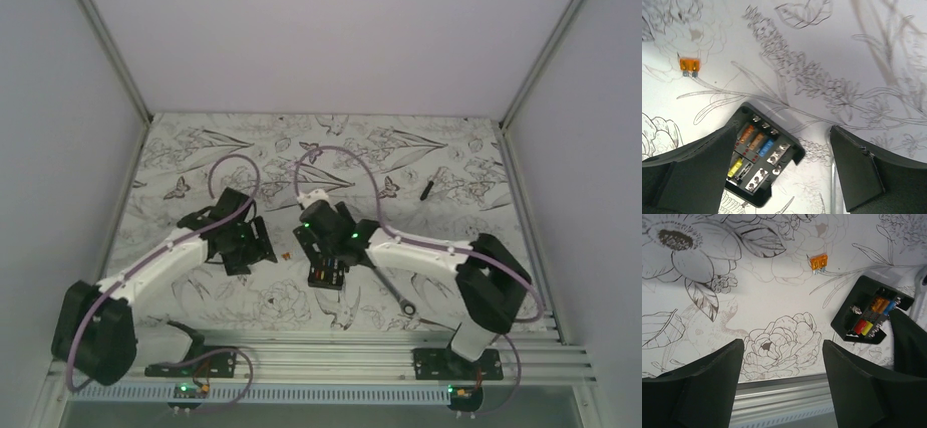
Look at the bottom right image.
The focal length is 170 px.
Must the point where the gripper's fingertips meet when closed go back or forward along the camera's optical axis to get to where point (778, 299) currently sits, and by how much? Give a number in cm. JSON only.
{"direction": "forward", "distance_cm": 5.2}

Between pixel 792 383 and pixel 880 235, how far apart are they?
26.2cm

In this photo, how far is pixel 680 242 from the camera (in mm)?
138

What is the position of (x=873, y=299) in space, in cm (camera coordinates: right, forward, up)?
(11.3, 22.1, 2.9)

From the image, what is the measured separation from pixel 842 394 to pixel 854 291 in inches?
6.44

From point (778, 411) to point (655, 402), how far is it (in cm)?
33.7

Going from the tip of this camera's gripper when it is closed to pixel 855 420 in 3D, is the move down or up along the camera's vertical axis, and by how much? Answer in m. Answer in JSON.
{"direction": "down", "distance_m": 0.030}

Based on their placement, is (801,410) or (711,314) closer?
(711,314)

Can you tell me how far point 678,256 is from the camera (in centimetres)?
14.3

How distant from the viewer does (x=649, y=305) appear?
15.7 cm

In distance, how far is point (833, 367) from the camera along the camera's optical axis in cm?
11.7

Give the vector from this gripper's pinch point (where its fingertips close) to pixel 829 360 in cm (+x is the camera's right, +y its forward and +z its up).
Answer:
(3.9, -2.1, -1.0)

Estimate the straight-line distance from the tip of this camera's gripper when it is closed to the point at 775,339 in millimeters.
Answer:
88

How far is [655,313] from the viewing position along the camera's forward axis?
16.3 cm

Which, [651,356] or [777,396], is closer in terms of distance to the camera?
[651,356]

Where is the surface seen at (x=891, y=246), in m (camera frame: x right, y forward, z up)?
(0.133, 0.214, 0.093)

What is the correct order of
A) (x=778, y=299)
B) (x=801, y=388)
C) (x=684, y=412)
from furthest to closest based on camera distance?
(x=801, y=388)
(x=778, y=299)
(x=684, y=412)

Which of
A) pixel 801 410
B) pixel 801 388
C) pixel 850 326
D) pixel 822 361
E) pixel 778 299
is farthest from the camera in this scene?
pixel 801 410

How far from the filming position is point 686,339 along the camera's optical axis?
0.19 metres

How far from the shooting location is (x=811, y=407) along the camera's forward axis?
396 millimetres

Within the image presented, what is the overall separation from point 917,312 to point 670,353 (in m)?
0.39

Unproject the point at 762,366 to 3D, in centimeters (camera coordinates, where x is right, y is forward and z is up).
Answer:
(-3.3, 26.0, -6.6)

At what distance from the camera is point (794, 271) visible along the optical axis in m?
0.19

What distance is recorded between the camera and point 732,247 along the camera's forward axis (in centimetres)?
15.3

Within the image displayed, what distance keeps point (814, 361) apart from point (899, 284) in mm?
179

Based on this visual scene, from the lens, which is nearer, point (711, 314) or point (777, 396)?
point (711, 314)

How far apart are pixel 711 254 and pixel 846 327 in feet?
0.61
